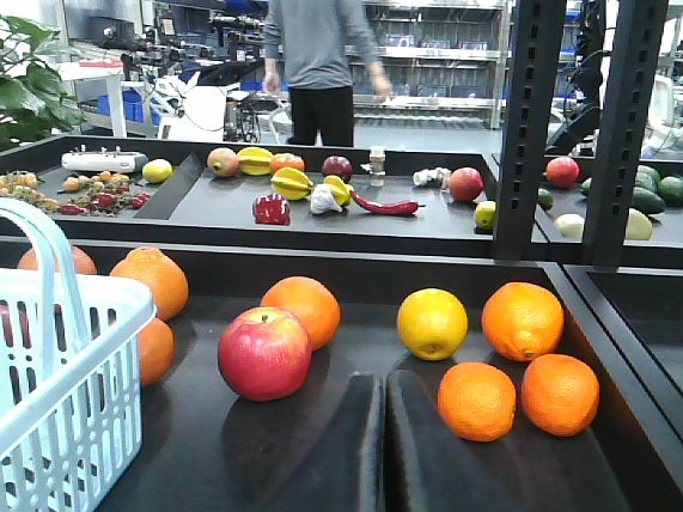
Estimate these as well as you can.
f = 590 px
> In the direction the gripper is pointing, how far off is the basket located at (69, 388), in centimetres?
22 cm.
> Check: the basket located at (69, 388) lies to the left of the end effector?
Yes.
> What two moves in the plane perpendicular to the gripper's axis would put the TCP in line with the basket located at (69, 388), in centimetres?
Left 19 cm / down 13 cm.
